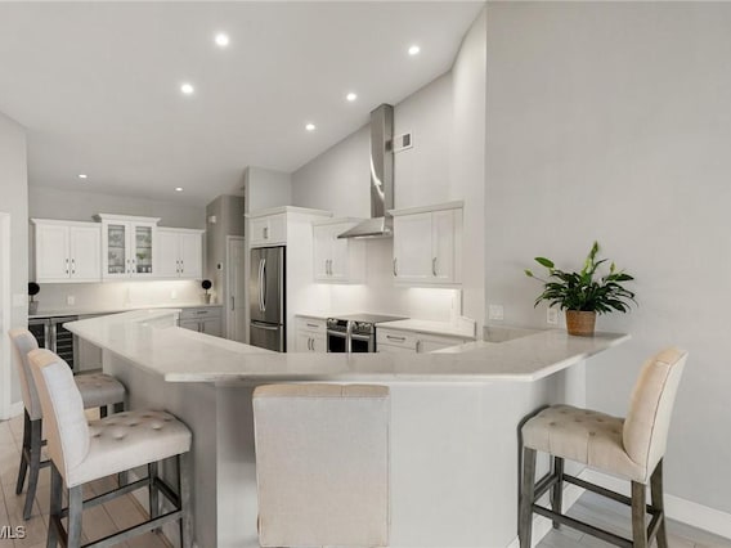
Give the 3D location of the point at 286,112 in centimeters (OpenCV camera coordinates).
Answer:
(-90, -183, 455)

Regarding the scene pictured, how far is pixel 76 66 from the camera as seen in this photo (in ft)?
10.8

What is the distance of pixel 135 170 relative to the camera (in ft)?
17.4

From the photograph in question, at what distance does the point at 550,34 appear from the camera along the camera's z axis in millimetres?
2938

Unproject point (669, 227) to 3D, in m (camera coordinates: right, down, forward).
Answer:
(1.83, -0.28, 2.51)

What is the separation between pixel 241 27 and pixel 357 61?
1093mm

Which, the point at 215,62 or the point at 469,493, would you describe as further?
the point at 215,62

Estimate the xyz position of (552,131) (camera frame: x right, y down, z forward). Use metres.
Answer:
(1.33, -1.01, 2.93)

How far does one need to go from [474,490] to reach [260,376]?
3.69 feet

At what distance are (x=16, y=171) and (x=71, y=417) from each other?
3.65 meters

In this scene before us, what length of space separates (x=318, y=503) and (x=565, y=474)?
1.83 metres

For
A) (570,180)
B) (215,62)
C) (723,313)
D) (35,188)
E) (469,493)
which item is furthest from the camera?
(35,188)

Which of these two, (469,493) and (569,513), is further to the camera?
(569,513)

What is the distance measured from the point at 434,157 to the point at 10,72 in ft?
12.8

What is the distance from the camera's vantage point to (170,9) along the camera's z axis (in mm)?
2889

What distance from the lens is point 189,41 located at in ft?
10.6

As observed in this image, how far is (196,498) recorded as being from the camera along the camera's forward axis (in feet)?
5.94

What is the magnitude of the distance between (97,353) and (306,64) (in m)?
4.85

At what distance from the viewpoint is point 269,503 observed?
136cm

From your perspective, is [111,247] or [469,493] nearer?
[469,493]

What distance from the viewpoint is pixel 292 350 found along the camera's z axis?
5.05m

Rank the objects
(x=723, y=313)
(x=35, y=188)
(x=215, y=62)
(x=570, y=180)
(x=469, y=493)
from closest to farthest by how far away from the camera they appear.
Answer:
(x=469, y=493), (x=723, y=313), (x=570, y=180), (x=215, y=62), (x=35, y=188)

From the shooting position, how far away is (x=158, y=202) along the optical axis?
6.58 metres
